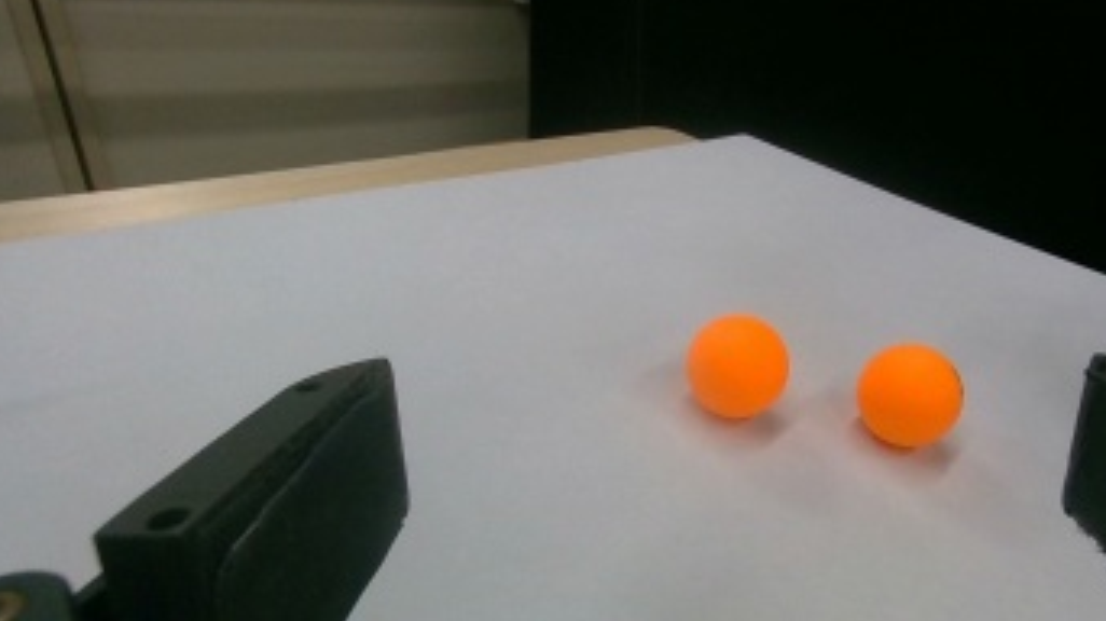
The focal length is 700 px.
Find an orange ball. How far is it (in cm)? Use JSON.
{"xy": [735, 357], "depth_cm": 25.7}
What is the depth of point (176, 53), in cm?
122.2
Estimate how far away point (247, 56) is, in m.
1.296
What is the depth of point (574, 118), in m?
1.365
